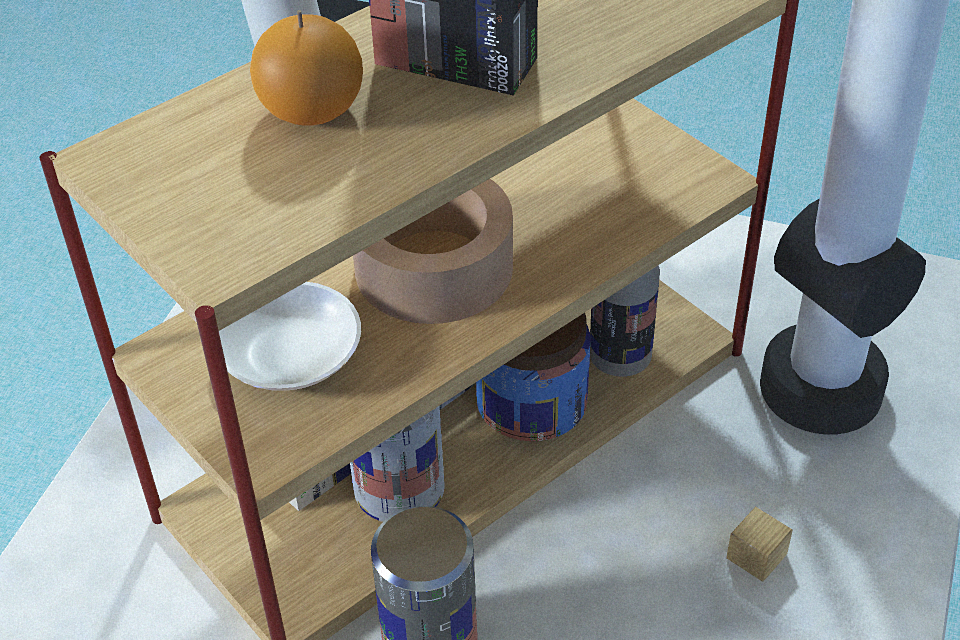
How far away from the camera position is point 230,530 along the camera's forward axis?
3.436 feet

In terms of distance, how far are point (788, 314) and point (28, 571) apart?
25.51 inches

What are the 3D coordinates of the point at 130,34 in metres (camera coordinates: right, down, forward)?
(-0.714, -0.583, 2.904)

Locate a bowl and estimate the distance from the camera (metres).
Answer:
(293, 339), 0.945 metres

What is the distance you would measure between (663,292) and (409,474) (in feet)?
1.055

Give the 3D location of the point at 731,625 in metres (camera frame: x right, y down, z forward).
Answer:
(0.177, 0.216, 1.003)

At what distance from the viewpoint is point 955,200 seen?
8.184 ft

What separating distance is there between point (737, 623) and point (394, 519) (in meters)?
0.265

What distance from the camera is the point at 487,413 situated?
1.096 m

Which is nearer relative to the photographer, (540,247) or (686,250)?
(540,247)

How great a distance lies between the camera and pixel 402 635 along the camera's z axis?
933mm

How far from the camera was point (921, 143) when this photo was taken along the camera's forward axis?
2606 mm

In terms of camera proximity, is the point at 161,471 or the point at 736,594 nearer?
the point at 736,594

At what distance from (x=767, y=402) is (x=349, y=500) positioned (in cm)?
34.3

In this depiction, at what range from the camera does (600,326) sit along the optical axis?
1.117 m

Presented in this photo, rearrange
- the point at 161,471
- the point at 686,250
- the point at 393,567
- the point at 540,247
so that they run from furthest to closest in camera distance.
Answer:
the point at 686,250
the point at 161,471
the point at 540,247
the point at 393,567

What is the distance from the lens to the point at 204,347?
0.748 metres

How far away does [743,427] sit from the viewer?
1129mm
